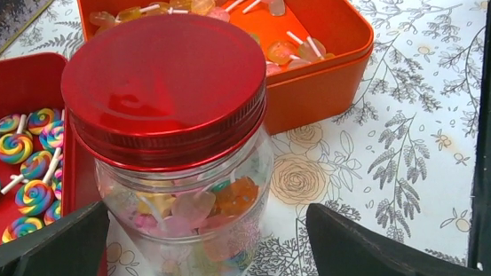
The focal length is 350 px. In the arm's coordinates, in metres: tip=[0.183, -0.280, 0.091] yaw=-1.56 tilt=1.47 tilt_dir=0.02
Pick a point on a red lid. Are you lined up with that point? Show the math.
Red lid: at (162, 91)
Where the gripper would land, going straight down: (207, 210)
Offset right in the picture ~ -0.008 m
Offset up in the picture ~ 0.003 m
Picture right, in the arm's axes = (cos(yaw), sin(yaw)) = (cos(-1.56), sin(-1.56)) = (0.011, -1.000)
Picture up, in the arm's axes = (-sin(yaw), cos(yaw)) = (1.000, 0.011)
Move = offset right * picture right + offset up * picture up = -0.008 * (0.011, -1.000) + 0.003 * (1.000, 0.011) = (0.003, 0.008) m
Target = tip + move = (0.183, -0.280) + (0.003, 0.008) = (0.186, -0.272) m
Length of the move = sqrt(0.003**2 + 0.008**2) = 0.009 m
Lined up (within 0.02 m)? 0.009 < 0.02, so yes
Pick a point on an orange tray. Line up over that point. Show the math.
Orange tray: at (311, 93)
Where the gripper would land, going straight down: (207, 210)
Offset right in the picture ~ 0.065 m
Offset up in the picture ~ 0.101 m
Picture right, in the arm's axes = (cos(yaw), sin(yaw)) = (cos(-1.56), sin(-1.56)) = (0.011, -1.000)
Picture up, in the arm's axes = (-sin(yaw), cos(yaw)) = (1.000, 0.011)
Move = offset right * picture right + offset up * picture up = 0.065 * (0.011, -1.000) + 0.101 * (1.000, 0.011) = (0.102, -0.064) m
Target = tip + move = (0.183, -0.280) + (0.102, -0.064) = (0.285, -0.344) m
Length of the move = sqrt(0.102**2 + (-0.064)**2) = 0.120 m
Lined up already (within 0.02 m)? 0.120 >= 0.02, so no
